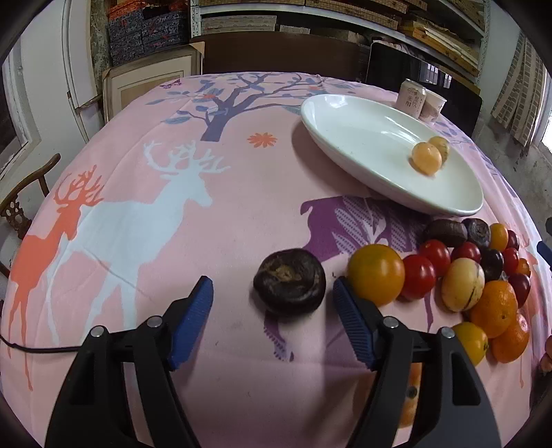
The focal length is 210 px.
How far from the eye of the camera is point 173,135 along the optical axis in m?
0.229

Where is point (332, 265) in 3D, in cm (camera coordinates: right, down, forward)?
(4.0, 2.5, 13.8)

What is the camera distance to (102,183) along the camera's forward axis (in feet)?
0.541

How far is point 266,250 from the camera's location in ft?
0.464

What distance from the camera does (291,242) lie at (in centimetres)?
14.7

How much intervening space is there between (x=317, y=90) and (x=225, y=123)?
0.854 ft

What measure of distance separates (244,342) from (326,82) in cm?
56.7

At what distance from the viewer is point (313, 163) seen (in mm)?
205

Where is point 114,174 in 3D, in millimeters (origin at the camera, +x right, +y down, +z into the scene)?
(-167, -56, 173)

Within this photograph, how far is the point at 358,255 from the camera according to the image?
11.0 centimetres

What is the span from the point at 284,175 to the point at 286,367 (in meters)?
0.155

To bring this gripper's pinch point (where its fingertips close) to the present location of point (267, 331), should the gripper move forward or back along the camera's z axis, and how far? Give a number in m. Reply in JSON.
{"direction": "back", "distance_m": 0.022}

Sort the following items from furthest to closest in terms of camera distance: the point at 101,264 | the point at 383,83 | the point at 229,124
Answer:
the point at 383,83 > the point at 229,124 > the point at 101,264

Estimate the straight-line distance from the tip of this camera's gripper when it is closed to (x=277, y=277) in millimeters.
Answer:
23

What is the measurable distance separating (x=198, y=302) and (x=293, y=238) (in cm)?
8.3

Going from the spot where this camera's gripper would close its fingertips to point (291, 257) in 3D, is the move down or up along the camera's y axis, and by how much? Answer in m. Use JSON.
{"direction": "up", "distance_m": 0.018}

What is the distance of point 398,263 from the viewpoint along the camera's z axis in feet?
0.334

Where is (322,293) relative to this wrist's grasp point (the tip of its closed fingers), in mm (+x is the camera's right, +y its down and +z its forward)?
(27, 1, -23)

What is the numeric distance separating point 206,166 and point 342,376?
203 mm

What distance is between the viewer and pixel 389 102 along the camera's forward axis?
42.0 centimetres

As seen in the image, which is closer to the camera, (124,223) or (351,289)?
(351,289)

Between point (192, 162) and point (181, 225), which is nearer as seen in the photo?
point (181, 225)

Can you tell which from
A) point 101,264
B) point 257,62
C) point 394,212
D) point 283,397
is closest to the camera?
point 283,397

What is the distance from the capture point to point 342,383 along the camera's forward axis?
0.090 meters

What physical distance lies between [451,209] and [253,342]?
7.01 inches

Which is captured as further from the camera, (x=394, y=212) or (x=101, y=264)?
(x=394, y=212)

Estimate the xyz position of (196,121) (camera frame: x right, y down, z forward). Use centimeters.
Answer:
(-10.8, -14.9, 25.8)
